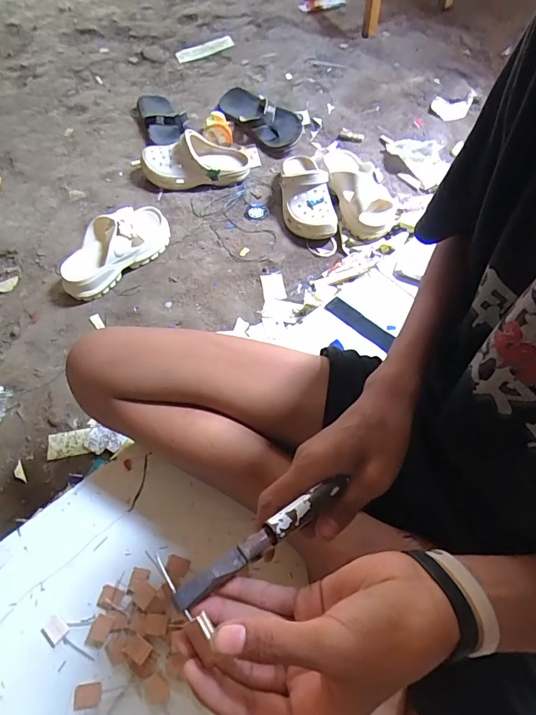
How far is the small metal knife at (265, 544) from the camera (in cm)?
28.2
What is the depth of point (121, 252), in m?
0.786
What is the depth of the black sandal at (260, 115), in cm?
104.3
